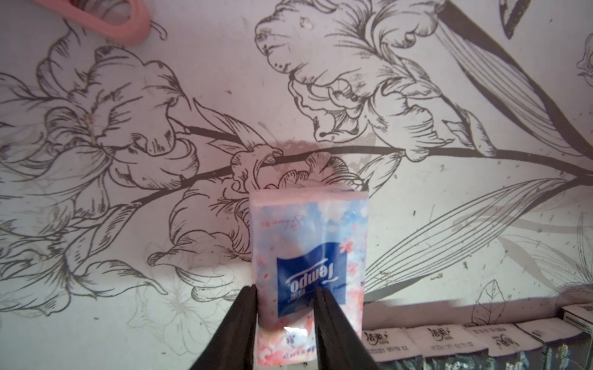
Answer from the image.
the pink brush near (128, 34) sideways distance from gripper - left by 7cm
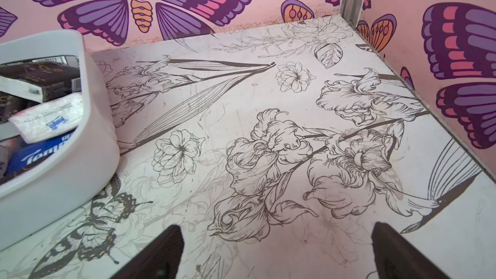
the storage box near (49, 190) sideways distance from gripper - left by 17cm
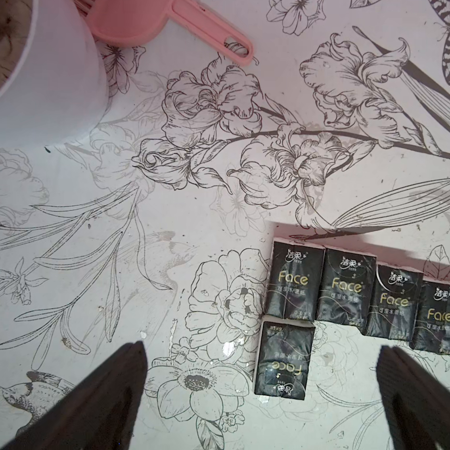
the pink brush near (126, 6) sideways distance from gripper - left by 12cm
